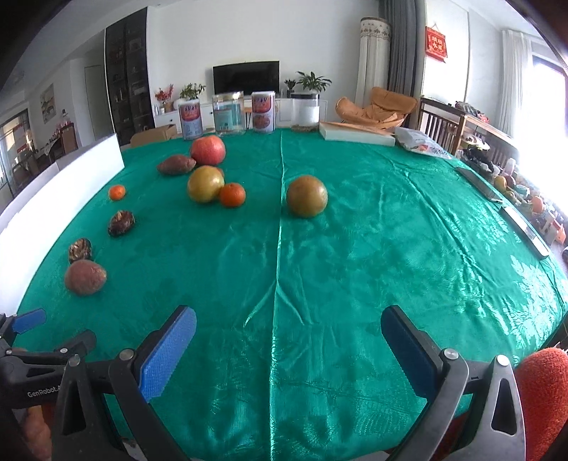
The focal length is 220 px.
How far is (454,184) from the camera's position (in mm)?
369

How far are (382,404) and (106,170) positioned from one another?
23.63 inches

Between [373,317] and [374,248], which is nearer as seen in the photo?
[373,317]

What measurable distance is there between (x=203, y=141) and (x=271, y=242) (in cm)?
25.6

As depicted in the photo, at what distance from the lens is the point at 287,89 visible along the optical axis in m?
2.290

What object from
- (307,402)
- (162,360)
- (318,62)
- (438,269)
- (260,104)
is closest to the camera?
(162,360)

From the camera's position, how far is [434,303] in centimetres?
16.3

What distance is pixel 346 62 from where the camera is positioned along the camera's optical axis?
6.664 feet

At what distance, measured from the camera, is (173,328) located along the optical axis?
83mm

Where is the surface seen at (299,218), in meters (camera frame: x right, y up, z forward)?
(0.014, 0.031, 0.252)

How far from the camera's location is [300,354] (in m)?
0.137

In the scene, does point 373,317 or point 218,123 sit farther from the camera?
point 218,123

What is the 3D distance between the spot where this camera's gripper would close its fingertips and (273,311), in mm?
39

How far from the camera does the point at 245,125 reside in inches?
21.48

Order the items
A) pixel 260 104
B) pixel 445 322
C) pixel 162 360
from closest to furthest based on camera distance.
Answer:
1. pixel 162 360
2. pixel 445 322
3. pixel 260 104

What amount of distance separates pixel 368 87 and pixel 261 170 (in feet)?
8.777

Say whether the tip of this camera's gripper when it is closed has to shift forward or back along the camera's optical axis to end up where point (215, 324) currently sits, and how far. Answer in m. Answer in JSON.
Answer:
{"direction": "forward", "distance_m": 0.023}

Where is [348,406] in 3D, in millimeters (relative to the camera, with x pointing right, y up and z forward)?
(39, -103, 107)

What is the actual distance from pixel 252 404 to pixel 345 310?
100mm

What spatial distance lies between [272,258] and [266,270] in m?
0.015

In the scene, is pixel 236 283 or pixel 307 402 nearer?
pixel 307 402

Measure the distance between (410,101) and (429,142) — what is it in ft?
6.213

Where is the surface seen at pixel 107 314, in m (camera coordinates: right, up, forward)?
(-0.171, -0.066, 0.146)

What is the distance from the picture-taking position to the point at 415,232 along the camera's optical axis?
0.779 ft

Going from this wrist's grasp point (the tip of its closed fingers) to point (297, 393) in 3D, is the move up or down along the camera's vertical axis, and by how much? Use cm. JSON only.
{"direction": "down", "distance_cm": 5.8}

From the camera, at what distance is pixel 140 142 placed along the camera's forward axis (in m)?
2.107

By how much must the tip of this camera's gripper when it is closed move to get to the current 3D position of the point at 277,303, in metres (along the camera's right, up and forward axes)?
(-0.010, -0.009, 0.039)
